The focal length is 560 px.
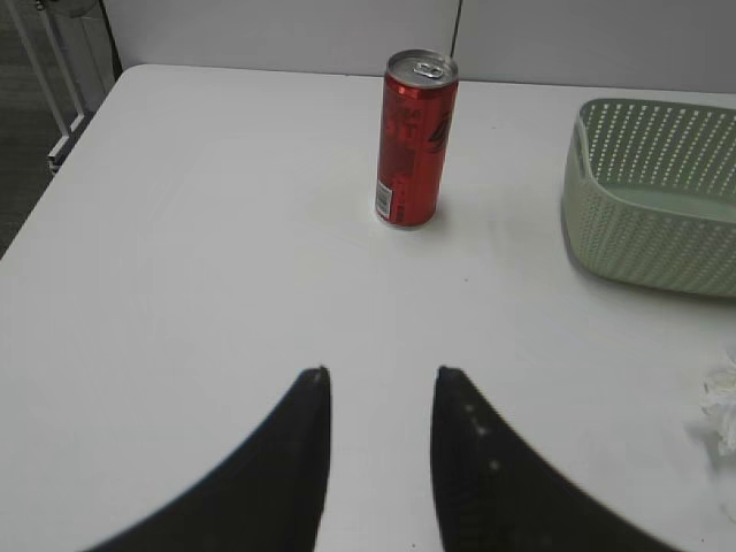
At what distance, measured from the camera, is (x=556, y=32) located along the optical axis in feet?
2.093

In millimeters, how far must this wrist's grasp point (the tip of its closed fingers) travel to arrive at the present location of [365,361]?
282

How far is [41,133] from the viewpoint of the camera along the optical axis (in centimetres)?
166.9

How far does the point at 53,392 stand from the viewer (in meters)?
0.374

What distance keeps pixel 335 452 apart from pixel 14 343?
239 mm

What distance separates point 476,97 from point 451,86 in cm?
25.9

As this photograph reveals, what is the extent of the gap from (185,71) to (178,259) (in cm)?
29.4

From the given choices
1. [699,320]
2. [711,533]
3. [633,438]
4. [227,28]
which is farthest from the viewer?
[227,28]

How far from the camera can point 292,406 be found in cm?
9.8

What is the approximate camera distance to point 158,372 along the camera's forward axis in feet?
1.271

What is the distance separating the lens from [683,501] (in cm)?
34.4

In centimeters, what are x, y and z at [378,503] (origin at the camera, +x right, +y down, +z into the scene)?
(0.6, 14.5, 33.5)

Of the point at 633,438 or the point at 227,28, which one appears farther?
the point at 227,28

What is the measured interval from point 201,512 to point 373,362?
1.096ft

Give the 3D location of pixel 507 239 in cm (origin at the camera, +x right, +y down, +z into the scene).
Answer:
(12.0, -1.5, 48.8)

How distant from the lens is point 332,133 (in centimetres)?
58.2

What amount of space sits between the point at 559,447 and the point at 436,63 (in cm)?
27.7

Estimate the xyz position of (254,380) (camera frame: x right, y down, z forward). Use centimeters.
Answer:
(-7.7, 8.4, 38.6)

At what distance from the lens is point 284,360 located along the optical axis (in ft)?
1.304

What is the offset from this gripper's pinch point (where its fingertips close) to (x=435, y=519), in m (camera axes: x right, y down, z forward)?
(0.037, 0.120, 0.209)

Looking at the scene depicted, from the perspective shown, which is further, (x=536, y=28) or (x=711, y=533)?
(x=536, y=28)

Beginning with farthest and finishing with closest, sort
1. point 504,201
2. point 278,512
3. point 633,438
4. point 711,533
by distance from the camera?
point 504,201 > point 633,438 > point 711,533 > point 278,512

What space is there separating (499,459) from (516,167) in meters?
0.504

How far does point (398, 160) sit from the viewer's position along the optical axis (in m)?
0.432

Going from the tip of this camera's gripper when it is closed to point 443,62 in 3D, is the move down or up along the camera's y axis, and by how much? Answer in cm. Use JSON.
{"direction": "up", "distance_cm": 17.4}

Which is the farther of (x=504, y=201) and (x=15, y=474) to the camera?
(x=504, y=201)

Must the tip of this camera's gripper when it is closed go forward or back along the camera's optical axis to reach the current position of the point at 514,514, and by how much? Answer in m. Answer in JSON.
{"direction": "back", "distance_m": 0.052}
